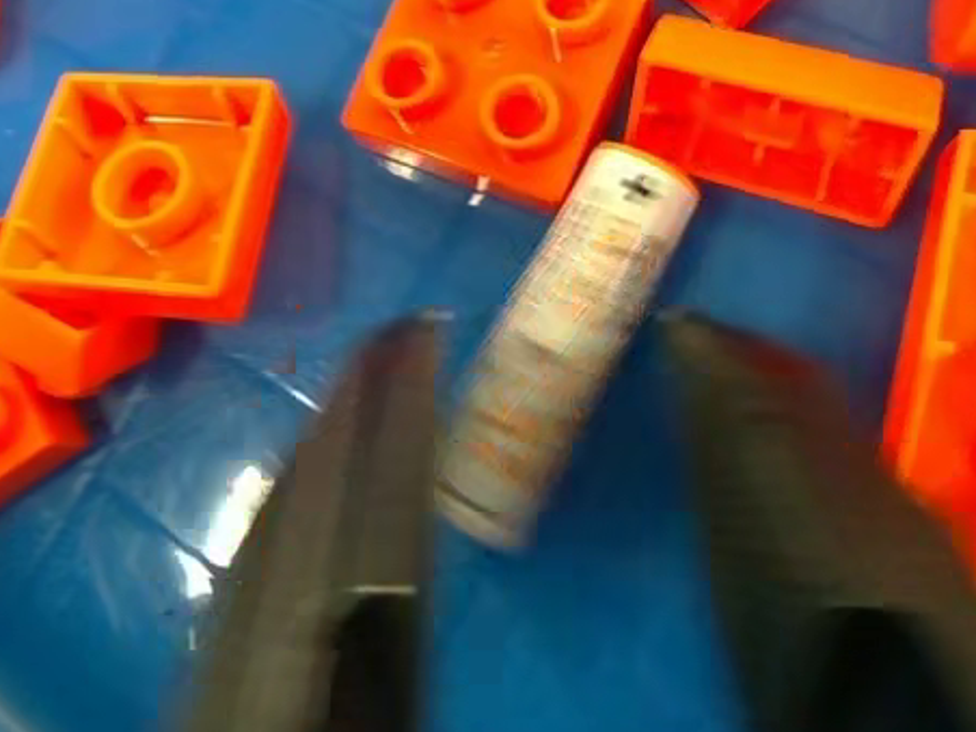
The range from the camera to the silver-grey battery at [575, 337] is 3.9 inches.
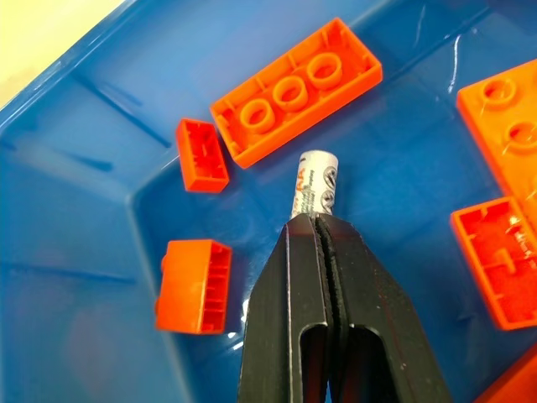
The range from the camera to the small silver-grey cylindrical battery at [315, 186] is 4.4 inches.
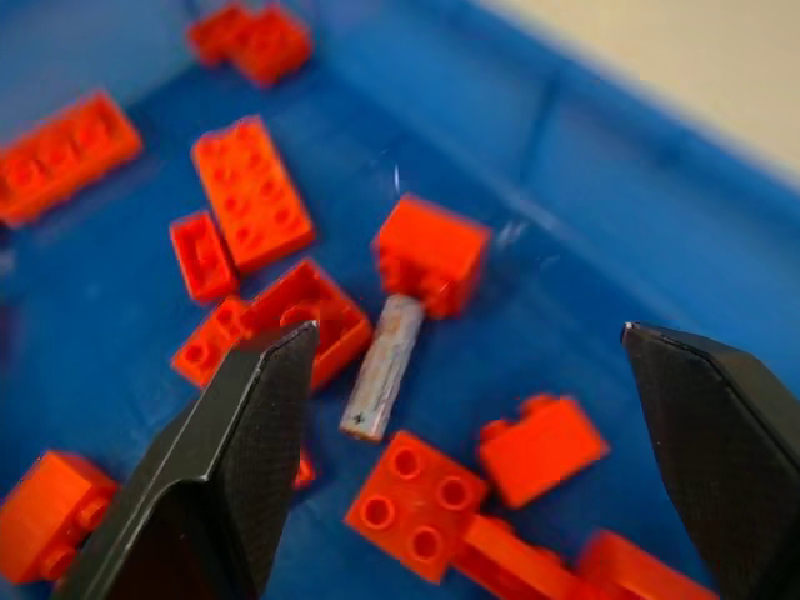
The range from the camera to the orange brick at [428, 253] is 6.1 inches.
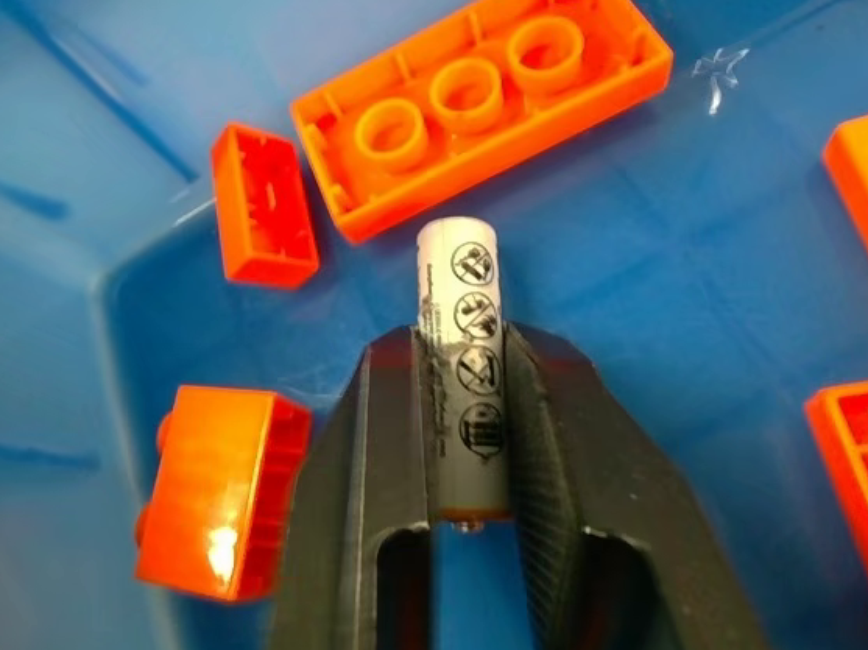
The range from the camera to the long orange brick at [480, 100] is 4.6 inches.
